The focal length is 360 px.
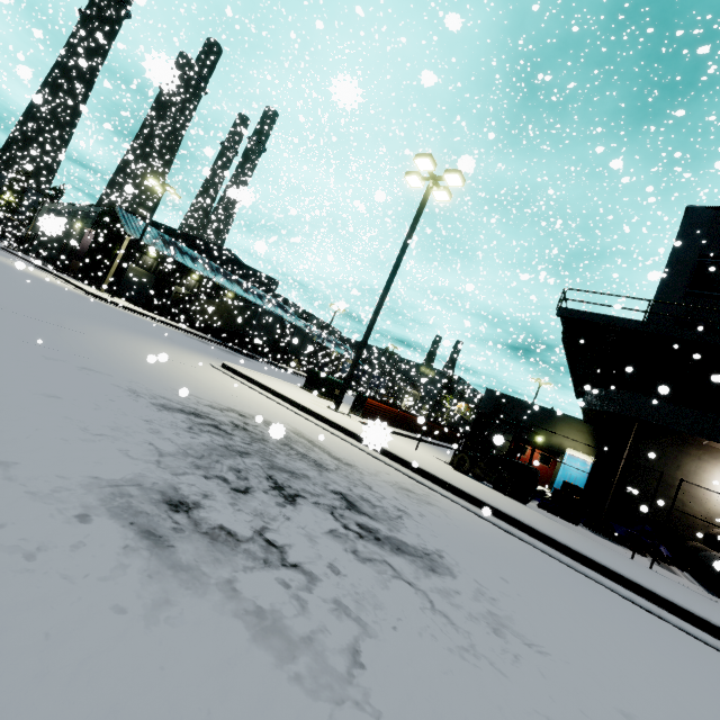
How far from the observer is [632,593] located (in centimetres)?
591

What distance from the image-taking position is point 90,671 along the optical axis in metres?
1.40

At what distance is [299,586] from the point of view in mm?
2480

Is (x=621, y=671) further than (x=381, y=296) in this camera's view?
No

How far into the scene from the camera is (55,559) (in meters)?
1.85

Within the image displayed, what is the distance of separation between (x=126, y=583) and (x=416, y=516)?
4.16m

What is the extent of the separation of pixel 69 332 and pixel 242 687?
364 inches

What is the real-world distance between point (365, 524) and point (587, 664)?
2276 millimetres

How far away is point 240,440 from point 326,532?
2.42 meters

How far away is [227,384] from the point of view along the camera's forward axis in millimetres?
10680

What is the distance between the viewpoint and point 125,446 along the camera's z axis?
3.54 metres

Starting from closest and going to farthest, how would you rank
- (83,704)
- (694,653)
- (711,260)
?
(83,704) < (694,653) < (711,260)

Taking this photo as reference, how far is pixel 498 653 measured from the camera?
8.89 feet

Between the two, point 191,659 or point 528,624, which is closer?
point 191,659

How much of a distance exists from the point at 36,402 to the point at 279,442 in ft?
11.0

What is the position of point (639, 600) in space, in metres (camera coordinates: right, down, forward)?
(4.39, 3.77, 5.66)

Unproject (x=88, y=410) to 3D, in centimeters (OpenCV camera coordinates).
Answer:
(-305, 56, 404)

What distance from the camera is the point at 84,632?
153cm

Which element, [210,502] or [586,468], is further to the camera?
[586,468]

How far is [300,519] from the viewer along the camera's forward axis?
3566 millimetres

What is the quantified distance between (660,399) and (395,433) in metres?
10.7

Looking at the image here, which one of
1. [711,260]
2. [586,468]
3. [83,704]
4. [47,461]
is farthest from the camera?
[586,468]

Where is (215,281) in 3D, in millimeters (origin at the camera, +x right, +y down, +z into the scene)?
(-15046, -8138, 37469)
